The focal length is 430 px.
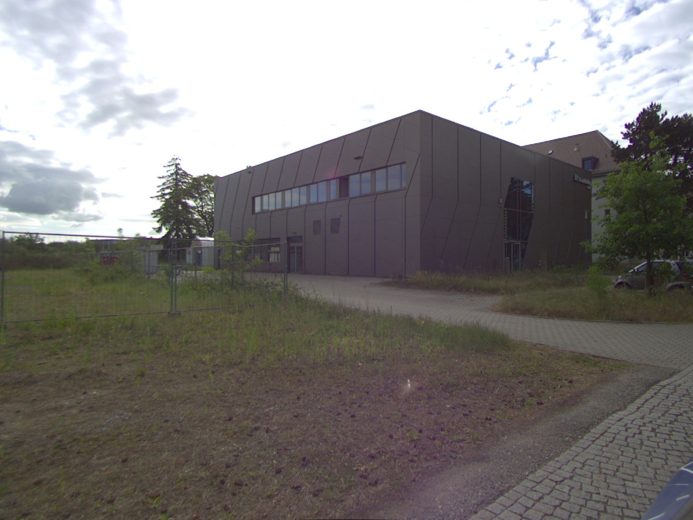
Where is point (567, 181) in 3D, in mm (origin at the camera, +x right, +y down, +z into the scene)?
(20320, -6928, 39337)

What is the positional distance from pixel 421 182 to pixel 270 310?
17.3 metres

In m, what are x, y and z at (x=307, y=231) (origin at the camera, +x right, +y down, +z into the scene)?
(-3.15, -2.19, 34.65)

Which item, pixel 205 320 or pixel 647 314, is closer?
pixel 205 320

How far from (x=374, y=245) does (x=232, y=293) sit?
52.8 feet

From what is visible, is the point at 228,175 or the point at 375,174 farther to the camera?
the point at 228,175

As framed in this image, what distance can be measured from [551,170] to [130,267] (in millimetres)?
33920

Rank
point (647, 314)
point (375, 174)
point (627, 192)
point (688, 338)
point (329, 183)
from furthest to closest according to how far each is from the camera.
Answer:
point (329, 183)
point (375, 174)
point (627, 192)
point (647, 314)
point (688, 338)

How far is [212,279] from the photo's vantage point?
16.6 m

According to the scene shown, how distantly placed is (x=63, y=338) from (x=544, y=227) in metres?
36.2

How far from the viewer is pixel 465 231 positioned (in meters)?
28.8

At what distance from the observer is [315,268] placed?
111 ft

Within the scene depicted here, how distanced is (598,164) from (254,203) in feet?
144

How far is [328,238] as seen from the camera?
32591 mm

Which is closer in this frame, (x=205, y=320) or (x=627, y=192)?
(x=205, y=320)

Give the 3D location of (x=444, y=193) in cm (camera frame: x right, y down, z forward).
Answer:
(624, -411, 2733)

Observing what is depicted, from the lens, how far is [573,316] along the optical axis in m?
10.9

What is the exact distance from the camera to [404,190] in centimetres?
2677

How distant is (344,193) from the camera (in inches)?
1409

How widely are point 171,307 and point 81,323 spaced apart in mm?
3171

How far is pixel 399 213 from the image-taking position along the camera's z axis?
88.8ft

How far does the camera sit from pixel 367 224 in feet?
96.2

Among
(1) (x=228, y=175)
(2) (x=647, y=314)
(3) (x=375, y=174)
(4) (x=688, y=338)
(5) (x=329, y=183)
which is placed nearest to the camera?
(4) (x=688, y=338)
